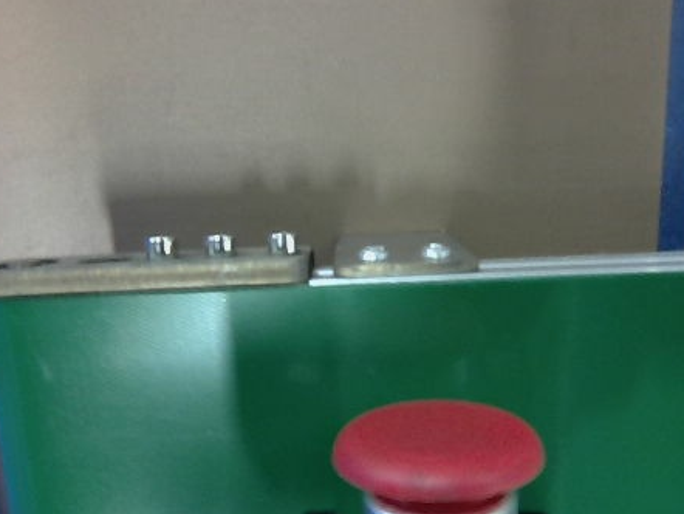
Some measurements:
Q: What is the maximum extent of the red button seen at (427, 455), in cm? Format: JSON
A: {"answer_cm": 4.1}
